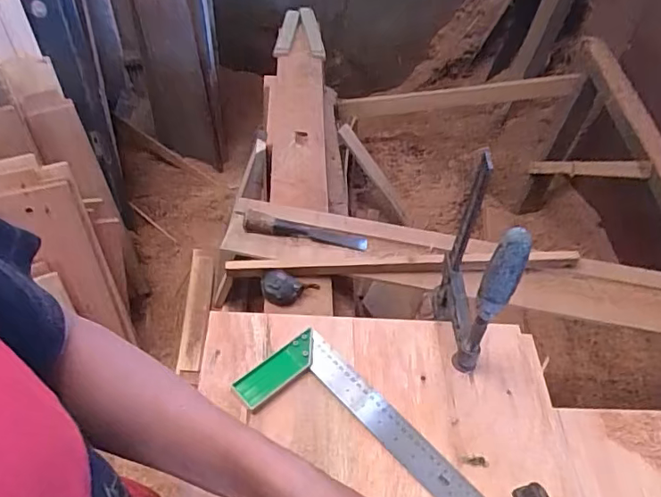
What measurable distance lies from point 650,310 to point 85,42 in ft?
5.37

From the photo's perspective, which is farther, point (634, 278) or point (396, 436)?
point (634, 278)

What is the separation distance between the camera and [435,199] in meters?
1.94

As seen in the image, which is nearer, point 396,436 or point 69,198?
point 396,436

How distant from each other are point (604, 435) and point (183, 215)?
176.1cm

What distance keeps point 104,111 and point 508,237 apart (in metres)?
1.55

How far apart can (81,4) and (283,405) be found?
1.49 meters

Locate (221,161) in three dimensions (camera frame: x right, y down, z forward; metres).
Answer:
(-0.501, -0.391, 2.416)

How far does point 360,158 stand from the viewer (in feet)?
5.74

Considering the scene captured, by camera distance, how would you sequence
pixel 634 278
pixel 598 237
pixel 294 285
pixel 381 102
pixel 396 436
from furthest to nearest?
pixel 598 237 → pixel 381 102 → pixel 634 278 → pixel 294 285 → pixel 396 436

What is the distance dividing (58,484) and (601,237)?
2206 mm

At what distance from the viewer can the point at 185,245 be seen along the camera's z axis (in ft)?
6.70

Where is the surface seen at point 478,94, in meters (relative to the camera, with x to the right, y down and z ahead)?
(0.549, -0.567, 1.996)

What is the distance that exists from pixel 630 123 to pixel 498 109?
3.525 ft

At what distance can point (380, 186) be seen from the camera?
6.038 ft

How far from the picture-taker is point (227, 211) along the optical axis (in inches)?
80.05

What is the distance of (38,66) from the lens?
1437 mm

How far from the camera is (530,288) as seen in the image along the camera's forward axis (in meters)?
1.06

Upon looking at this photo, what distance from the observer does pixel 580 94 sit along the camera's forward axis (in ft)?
6.78

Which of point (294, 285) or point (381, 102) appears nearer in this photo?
point (294, 285)

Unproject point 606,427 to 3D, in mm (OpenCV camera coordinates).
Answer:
(369, 242, 690)

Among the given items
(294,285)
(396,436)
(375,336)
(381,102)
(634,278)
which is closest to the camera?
(396,436)

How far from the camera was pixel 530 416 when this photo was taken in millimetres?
603
